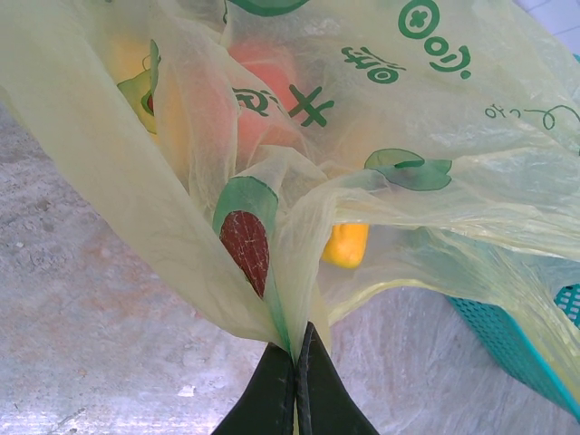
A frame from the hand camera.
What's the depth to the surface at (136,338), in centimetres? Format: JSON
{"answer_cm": 23.4}
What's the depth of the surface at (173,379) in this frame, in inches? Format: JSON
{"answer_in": 9.7}
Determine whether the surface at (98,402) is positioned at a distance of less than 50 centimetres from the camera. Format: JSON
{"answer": true}
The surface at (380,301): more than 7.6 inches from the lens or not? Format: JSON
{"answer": true}
